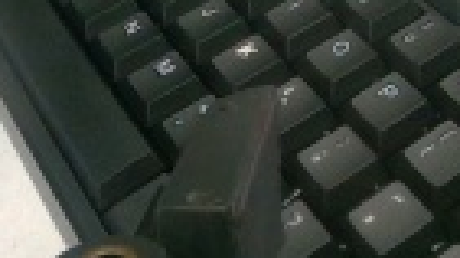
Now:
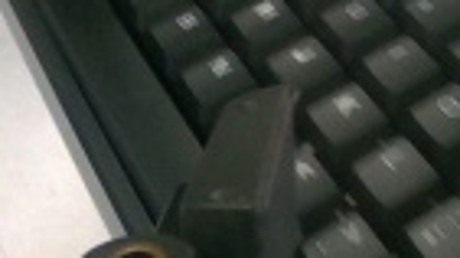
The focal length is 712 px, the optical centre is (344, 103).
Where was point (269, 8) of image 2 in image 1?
out of view
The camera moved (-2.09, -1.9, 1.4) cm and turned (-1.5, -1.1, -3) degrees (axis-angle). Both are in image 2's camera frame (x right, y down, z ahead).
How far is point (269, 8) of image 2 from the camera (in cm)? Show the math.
Same point in image 1: out of view, so can't triangulate
Estimated depth ≈ 18.6 cm
